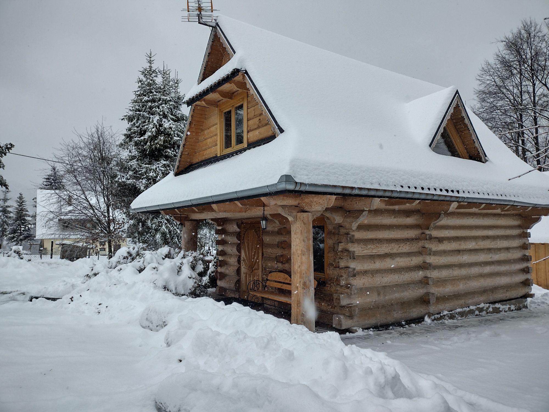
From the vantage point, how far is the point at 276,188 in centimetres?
497

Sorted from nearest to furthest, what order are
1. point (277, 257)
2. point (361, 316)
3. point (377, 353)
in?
point (377, 353) < point (361, 316) < point (277, 257)

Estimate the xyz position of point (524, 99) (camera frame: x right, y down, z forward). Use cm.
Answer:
(1336, -569, 1895)

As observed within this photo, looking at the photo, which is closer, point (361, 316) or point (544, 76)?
point (361, 316)

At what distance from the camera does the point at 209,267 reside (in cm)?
1144

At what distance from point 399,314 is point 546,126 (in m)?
4.44

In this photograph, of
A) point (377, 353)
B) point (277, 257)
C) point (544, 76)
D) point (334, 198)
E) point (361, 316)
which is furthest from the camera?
point (544, 76)

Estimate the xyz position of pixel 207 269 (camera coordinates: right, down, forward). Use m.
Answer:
(-1.86, 1.73, 9.75)

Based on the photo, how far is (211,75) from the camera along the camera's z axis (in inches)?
330

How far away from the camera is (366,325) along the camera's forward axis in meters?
7.16

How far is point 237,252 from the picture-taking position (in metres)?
10.4

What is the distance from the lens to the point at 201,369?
13.7 ft

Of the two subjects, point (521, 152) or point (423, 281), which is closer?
point (423, 281)

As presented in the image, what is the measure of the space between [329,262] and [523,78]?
17.3 m

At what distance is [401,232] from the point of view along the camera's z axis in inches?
313

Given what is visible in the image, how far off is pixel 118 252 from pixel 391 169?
741 centimetres

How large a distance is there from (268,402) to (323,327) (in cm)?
417

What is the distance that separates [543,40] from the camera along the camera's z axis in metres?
12.3

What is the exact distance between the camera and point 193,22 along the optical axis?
30.7ft

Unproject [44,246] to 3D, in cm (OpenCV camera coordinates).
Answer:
(-2442, 432, 3756)

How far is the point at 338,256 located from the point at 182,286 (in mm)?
3787

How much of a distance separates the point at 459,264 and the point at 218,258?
6.85m

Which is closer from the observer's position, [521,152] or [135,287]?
[135,287]
